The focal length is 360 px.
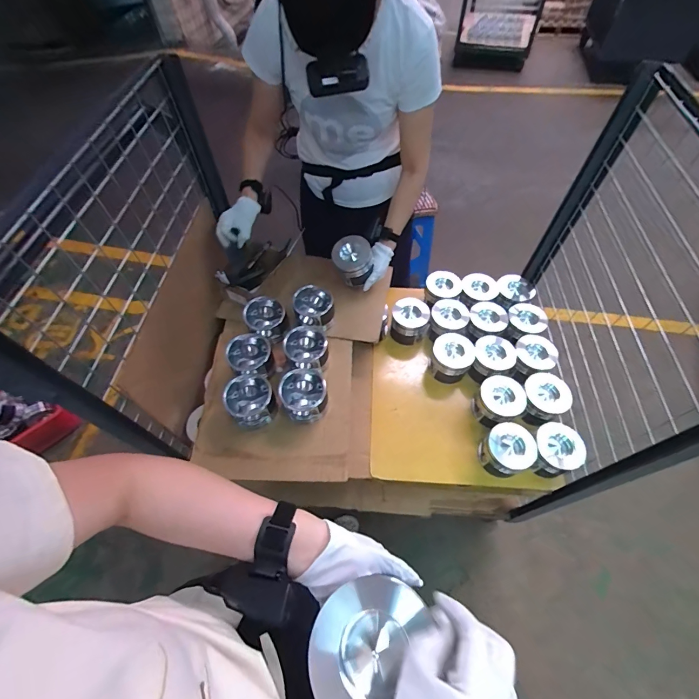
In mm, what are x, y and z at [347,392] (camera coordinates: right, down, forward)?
(-5, 118, 989)

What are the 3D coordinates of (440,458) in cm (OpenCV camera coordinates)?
(24.6, 29.4, 97.1)

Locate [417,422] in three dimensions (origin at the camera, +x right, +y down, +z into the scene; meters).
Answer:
(0.196, 0.209, 1.032)

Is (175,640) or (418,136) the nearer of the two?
(175,640)

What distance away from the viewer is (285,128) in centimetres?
110.9

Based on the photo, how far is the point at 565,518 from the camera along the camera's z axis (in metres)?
1.239

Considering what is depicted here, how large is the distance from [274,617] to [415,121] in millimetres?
958

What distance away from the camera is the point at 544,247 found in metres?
1.083

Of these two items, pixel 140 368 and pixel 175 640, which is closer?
pixel 175 640

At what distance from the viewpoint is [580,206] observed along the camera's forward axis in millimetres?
937

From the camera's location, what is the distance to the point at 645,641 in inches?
40.84

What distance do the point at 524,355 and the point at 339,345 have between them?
528mm

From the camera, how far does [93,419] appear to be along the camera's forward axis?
1.940ft

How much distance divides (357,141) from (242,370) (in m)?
0.636

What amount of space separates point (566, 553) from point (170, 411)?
132.8 cm

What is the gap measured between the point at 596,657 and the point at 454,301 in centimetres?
112.3

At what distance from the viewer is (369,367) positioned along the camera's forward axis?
3.576 ft

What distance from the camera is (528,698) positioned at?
1054mm

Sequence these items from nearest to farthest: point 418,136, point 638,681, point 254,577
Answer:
point 254,577 → point 418,136 → point 638,681

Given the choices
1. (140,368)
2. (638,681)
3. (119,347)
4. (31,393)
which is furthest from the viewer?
(638,681)

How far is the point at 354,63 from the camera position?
0.600 m

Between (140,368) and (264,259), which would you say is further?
(264,259)

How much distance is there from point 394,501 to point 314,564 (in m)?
0.678
